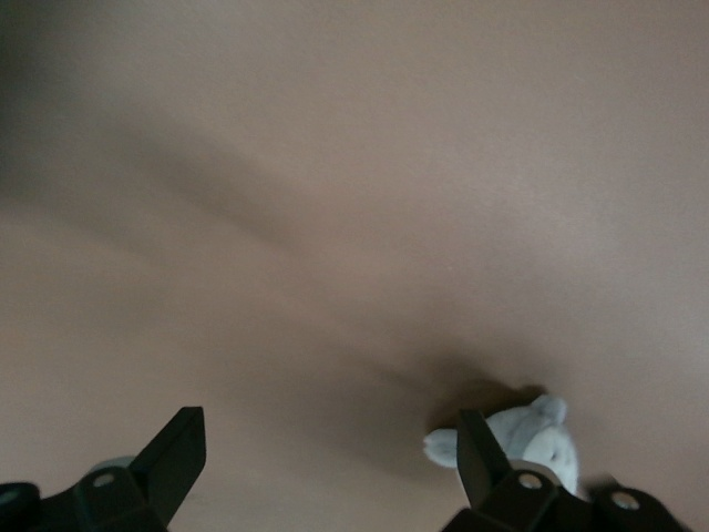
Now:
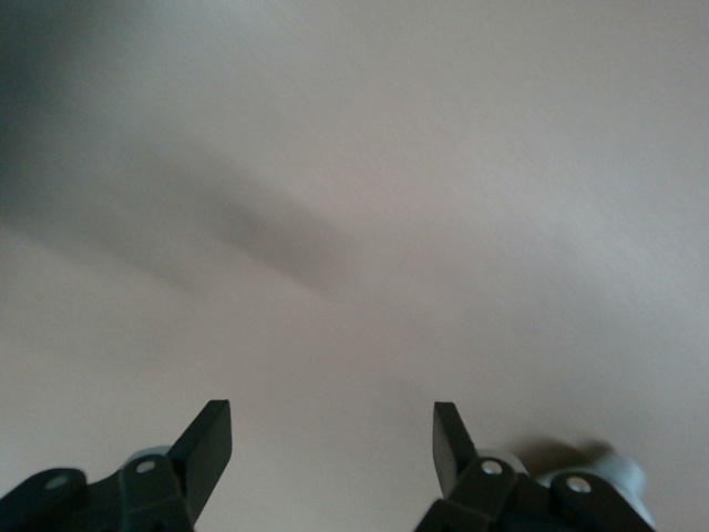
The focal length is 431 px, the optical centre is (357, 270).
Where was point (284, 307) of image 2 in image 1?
[257, 276]
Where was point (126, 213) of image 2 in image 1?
[108, 193]
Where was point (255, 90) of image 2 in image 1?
[226, 79]
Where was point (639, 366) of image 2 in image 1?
[566, 319]
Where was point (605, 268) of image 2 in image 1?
[536, 236]
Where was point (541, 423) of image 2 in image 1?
[486, 372]
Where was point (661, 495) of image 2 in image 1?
[586, 428]
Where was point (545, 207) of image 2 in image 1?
[485, 183]
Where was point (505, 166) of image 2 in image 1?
[450, 148]
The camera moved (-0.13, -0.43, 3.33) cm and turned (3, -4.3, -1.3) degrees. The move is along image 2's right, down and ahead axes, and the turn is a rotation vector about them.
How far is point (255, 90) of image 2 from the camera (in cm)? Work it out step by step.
Match in image 1: (226, 79)
Lens distortion: small
With the camera's turn undone = (226, 79) rotated by (-3, 4.3, 1.3) degrees = (267, 106)
Parallax in y = 106 − 90 = 16 px
Pixels from centre = 106 − 270 = -164 px
Depth = (focal length × move down − pixels from centre × move ahead) / parallax = (431 × (-0.43) − (-164) × 3.33) / 16 = (-185.33 − (-546.12)) / 16 = 360.79 / 16 = 22.5 cm
